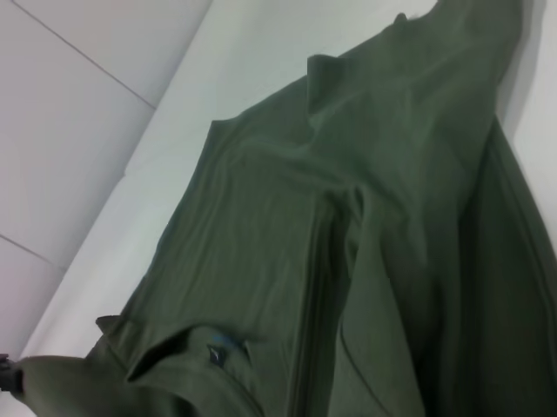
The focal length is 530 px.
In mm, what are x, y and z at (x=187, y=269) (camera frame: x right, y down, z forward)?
(-100, 61, 553)

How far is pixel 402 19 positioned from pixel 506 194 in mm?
237

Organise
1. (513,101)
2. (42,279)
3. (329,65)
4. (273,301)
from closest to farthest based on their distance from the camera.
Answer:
(513,101)
(273,301)
(329,65)
(42,279)

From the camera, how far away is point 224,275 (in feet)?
1.597

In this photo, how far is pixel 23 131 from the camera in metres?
1.002

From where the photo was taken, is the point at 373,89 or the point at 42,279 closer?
the point at 373,89

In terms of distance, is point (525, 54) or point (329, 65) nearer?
point (525, 54)

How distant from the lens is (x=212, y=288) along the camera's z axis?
1.605ft

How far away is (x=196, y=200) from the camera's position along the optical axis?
653mm

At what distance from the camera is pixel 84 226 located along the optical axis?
1.042m

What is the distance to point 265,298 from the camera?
1.362 ft

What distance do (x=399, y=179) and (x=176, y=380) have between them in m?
0.248

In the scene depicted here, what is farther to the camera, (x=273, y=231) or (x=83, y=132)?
(x=83, y=132)

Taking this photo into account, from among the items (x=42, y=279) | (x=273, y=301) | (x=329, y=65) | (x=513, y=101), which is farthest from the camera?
(x=42, y=279)

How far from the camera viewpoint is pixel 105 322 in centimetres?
63.9

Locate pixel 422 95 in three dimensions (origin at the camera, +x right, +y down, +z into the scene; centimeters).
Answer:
(9.8, -8.2, 37.4)

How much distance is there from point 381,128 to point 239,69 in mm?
463

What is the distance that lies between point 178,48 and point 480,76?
102.1 centimetres

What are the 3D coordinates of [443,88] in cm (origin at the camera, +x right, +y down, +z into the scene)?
(10.9, -8.4, 36.2)

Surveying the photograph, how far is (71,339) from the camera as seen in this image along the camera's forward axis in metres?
0.754

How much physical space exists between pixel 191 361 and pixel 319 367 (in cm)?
15.2

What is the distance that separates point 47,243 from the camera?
1.000 meters

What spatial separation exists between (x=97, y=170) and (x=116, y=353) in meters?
0.592
